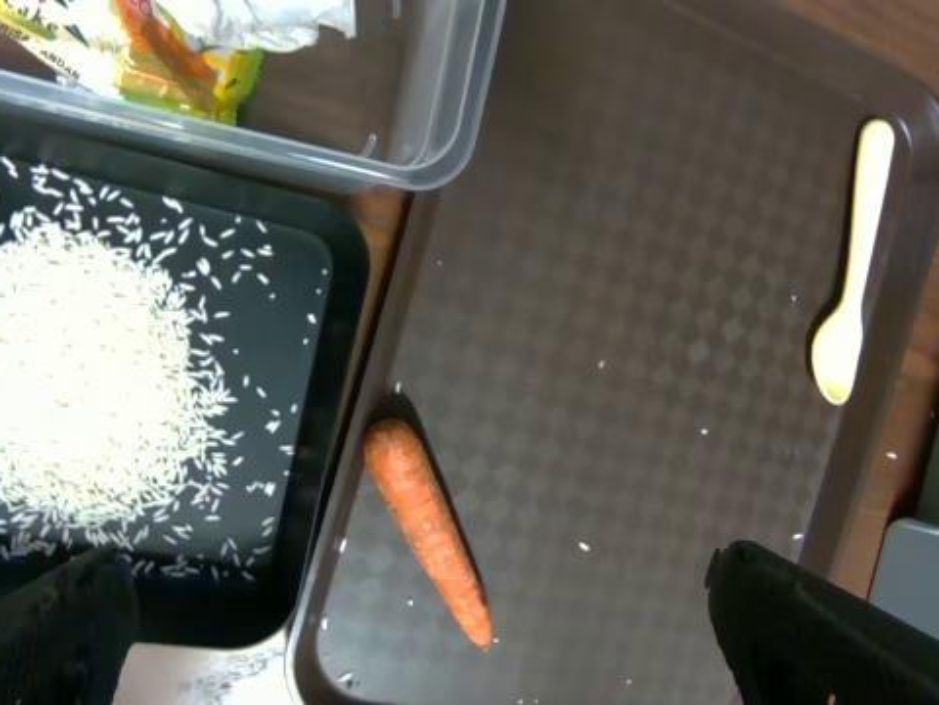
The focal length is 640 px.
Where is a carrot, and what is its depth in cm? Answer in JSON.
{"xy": [398, 461], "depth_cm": 29.3}
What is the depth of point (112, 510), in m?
0.279
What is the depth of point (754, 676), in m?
0.081
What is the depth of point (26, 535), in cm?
27.2
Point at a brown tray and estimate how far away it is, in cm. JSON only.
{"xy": [615, 284], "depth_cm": 32.9}
